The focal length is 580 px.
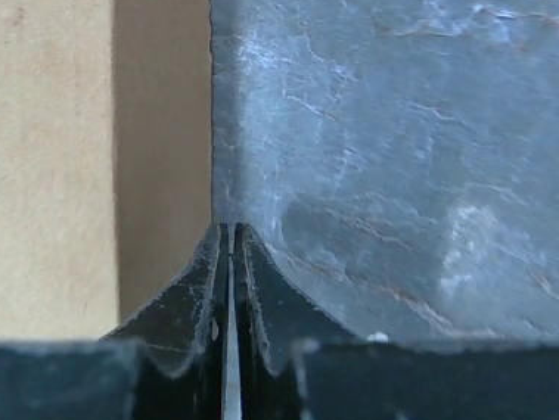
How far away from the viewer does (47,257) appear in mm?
141

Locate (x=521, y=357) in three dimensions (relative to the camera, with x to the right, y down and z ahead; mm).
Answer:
(14, 9, 36)

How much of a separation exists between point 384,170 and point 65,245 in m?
0.091

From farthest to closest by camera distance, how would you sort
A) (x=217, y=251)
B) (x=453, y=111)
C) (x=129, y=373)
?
(x=453, y=111), (x=217, y=251), (x=129, y=373)

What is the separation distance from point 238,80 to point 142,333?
0.361ft

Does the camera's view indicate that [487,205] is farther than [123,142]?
Yes

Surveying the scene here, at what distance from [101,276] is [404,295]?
0.089 metres

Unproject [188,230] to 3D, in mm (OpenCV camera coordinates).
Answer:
(-27, 6, 169)

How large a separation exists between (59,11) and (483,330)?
144mm

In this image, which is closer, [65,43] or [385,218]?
[65,43]

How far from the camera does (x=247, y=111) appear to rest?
17.7 centimetres

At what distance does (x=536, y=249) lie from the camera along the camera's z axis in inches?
6.55

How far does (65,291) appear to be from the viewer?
142mm

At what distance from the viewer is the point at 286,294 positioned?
0.100 meters

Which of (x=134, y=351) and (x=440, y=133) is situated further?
(x=440, y=133)

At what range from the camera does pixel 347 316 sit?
0.591 feet

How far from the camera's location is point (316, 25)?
16.9cm

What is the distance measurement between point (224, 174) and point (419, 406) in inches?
5.97

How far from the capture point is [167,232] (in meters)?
0.157

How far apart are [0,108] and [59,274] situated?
44mm

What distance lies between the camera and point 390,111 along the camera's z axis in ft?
0.553

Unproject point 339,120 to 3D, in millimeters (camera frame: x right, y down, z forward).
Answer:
(18, -27, 172)

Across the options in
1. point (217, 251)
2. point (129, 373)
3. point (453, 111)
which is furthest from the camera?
point (453, 111)
